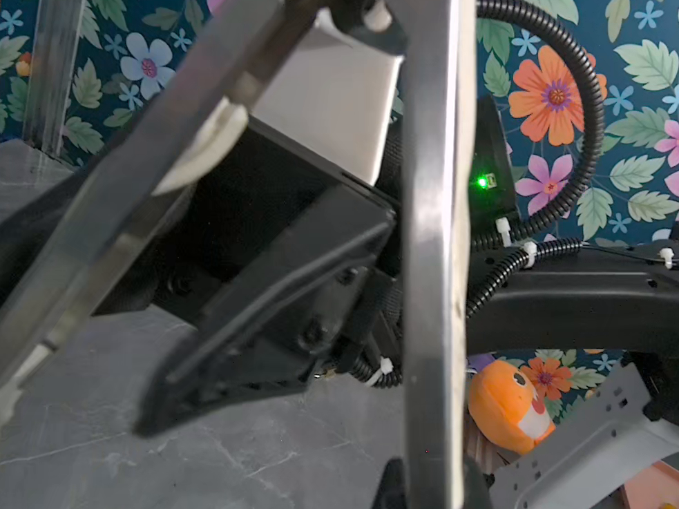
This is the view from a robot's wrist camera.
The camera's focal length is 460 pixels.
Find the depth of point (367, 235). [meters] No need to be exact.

Maybe 0.14 m.

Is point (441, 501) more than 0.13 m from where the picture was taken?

no

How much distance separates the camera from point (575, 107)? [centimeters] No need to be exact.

Close to 52 cm.

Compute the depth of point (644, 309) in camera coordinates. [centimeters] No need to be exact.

The camera is 26 cm from point (644, 309).

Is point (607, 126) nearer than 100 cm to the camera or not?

yes

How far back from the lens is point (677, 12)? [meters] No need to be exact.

Point (677, 12) sits about 0.43 m away.

